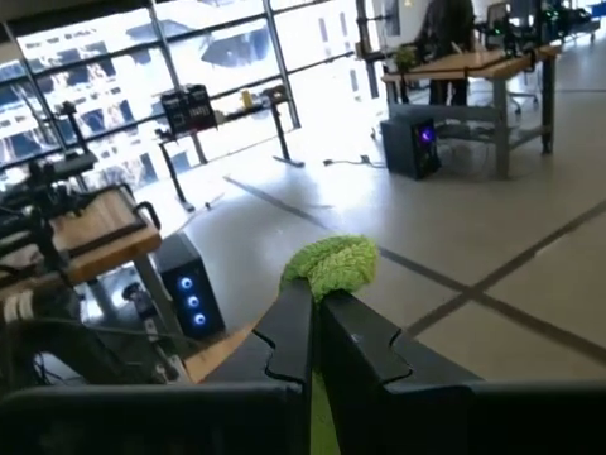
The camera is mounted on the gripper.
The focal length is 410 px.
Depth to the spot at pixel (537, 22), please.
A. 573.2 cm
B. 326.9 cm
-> B
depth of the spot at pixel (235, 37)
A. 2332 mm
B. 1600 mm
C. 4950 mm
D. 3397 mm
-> C
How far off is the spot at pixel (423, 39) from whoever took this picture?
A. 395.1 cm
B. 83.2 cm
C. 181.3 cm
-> A
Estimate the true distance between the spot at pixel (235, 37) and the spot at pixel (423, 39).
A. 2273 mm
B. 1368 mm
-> A
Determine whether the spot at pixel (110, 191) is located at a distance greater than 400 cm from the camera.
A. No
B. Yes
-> A
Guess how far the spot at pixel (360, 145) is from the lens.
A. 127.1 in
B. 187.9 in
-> B
